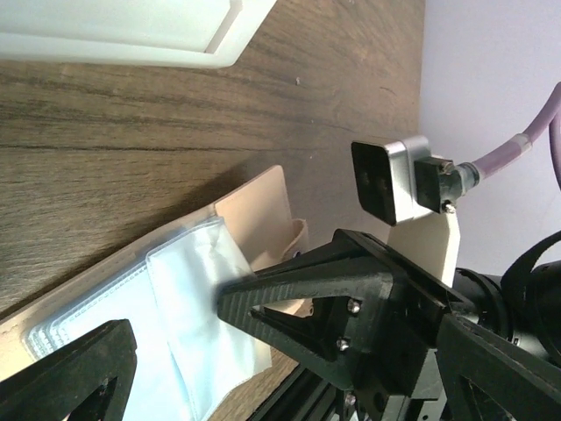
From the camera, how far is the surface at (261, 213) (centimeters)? Maybe 19.7 centimeters.
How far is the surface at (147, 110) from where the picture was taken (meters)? Depth: 0.142 meters.
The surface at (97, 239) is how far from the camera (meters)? It's 0.129 meters away.
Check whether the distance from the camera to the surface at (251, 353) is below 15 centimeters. no
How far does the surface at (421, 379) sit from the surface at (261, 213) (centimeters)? 11.3 centimeters
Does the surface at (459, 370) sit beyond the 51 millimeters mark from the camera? yes
